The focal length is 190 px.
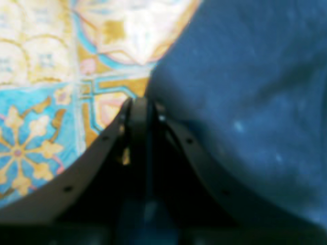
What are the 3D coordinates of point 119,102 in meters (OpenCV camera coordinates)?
(-0.030, -0.014, 0.127)

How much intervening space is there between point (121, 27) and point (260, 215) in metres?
0.12

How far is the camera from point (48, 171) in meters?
0.13

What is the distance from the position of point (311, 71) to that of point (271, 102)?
32 millimetres

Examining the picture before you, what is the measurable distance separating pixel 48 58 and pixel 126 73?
0.174 ft

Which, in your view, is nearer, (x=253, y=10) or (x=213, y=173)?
(x=213, y=173)

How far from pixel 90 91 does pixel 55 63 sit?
0.096ft

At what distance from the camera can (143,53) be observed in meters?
0.12

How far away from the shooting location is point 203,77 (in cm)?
12.2

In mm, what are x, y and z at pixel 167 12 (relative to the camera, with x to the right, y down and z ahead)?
(2, -72, 124)

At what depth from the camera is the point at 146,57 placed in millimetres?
126

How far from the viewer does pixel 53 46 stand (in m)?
0.12

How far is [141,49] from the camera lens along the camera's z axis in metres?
0.12

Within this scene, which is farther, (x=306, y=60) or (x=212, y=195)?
(x=306, y=60)

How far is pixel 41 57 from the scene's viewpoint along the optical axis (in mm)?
117

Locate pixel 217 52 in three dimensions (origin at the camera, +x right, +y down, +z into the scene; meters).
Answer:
(0.034, -0.044, 0.121)

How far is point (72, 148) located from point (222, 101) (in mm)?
106

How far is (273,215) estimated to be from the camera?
5.2 centimetres

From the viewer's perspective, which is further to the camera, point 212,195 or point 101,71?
point 101,71

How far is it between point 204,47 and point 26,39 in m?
0.12

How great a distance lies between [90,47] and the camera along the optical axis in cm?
12.0
